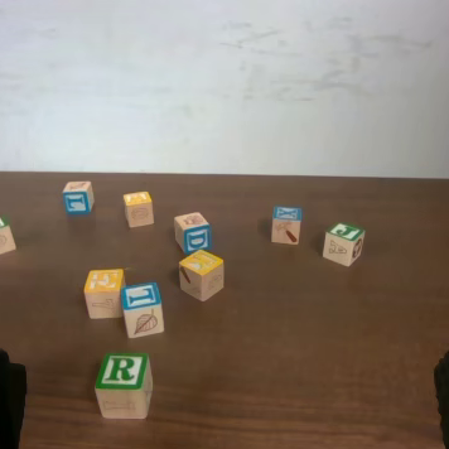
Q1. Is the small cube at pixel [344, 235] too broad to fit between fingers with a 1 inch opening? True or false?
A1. true

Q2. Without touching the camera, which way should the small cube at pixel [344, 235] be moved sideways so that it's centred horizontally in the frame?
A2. left

